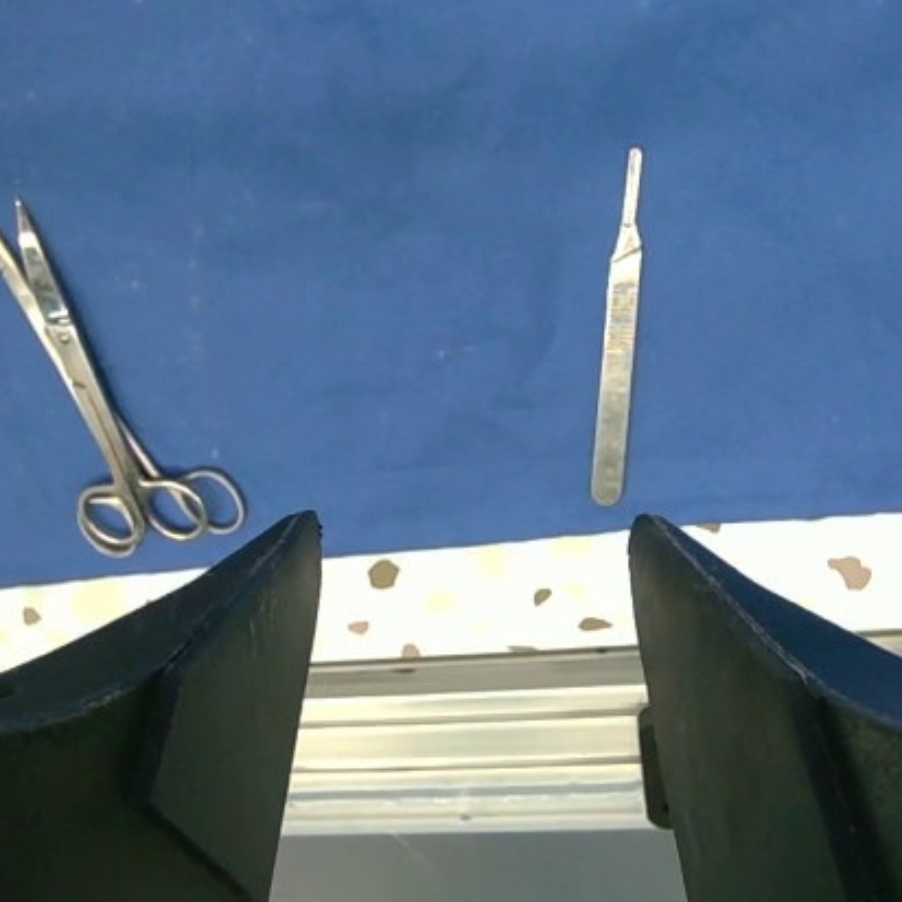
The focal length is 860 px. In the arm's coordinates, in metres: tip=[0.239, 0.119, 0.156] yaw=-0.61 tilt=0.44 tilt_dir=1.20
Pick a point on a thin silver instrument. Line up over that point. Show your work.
Thin silver instrument: pixel (622, 296)
Spot straight below the gripper: (528, 295)
Error right in the picture ≈ 0.029 m
Error up in the picture ≈ 0.000 m
Picture right, in the arm's axes = (cos(yaw), sin(yaw)) = (cos(-0.61), sin(-0.61)) = (0.820, -0.573)
Picture up, in the arm's axes = (-sin(yaw), cos(yaw)) = (0.573, 0.820)
Move = error right × picture right + error up × picture up = 0.029 × (0.820, -0.573) + 0.000 × (0.573, 0.820) = (0.024, -0.017) m
Target = tip + move = (0.239, 0.119) + (0.024, -0.017) = (0.263, 0.102) m
Distance to move = √(0.024² + (-0.017)²) = 0.029 m
Lined up already (within 0.02 m)? 0.029 ≥ 0.02, so no
